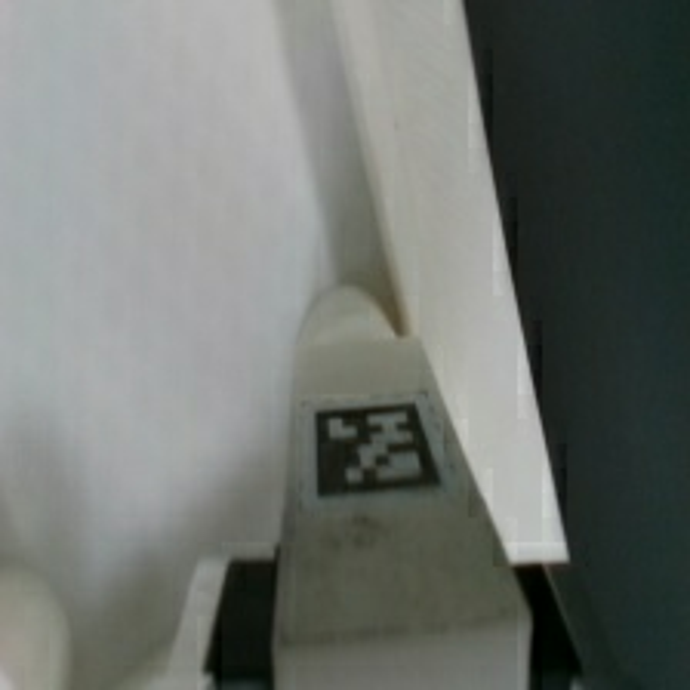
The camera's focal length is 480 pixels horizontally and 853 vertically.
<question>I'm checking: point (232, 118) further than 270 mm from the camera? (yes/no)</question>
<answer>no</answer>
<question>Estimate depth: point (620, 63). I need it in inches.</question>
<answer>5.9 in</answer>
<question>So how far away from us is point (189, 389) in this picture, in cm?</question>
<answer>14.5 cm</answer>
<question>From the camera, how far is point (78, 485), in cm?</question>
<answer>14.6 cm</answer>
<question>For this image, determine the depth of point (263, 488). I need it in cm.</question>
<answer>15.0 cm</answer>
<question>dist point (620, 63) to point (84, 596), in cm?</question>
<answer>18.8 cm</answer>
